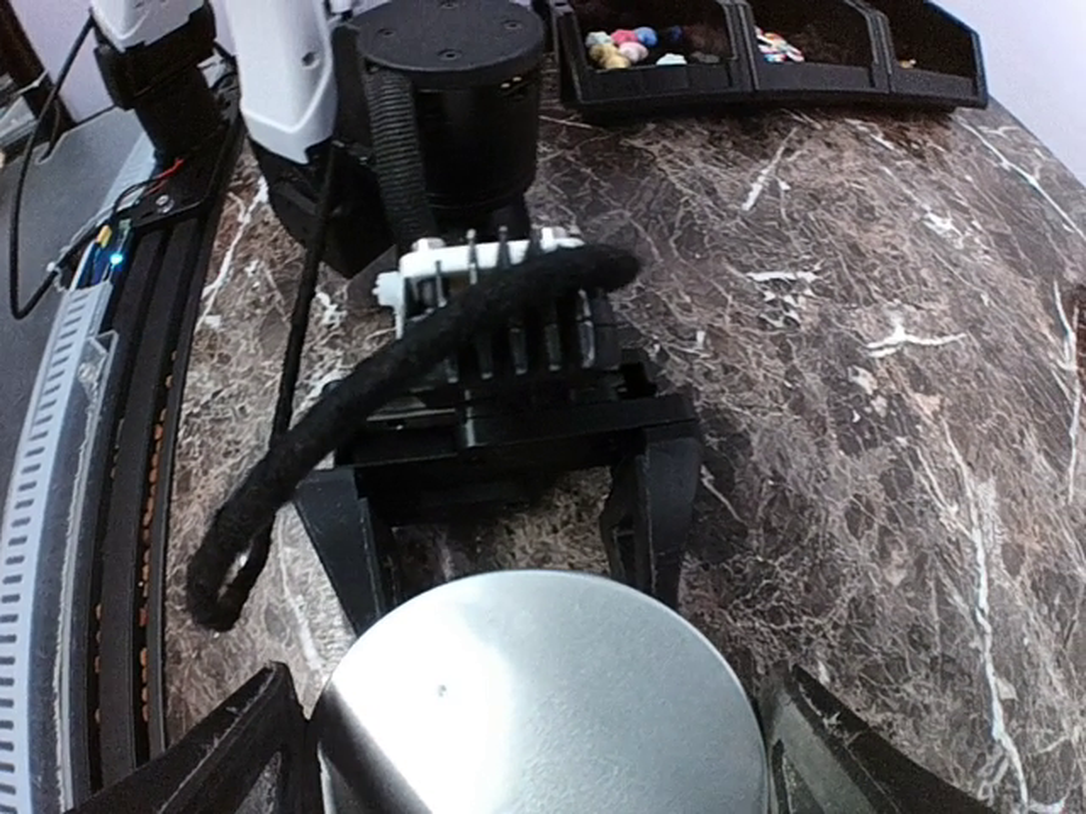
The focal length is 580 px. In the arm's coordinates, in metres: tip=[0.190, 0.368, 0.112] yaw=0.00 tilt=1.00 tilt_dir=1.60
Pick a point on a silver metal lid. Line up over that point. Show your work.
Silver metal lid: pixel (515, 691)
Spot straight below the gripper: (529, 703)
Offset right in the image ≈ -0.003 m
Offset up in the image ≈ 0.002 m
Image right, in the arm's axes = (cos(yaw), sin(yaw)) = (cos(0.00), sin(0.00)) = (1.000, 0.000)
Image up, in the arm's axes = (-sin(yaw), cos(yaw)) = (0.000, 1.000)
Move = offset right * image right + offset up * image up = -0.003 * (1.000, 0.000) + 0.002 * (0.000, 1.000) = (-0.003, 0.002) m
Target = tip + move = (0.190, 0.368) + (-0.003, 0.002) = (0.187, 0.370) m
Length of the move = sqrt((-0.003)^2 + 0.002^2) = 0.004 m
Lined up to begin with (within 0.02 m)? 0.004 < 0.02, so yes
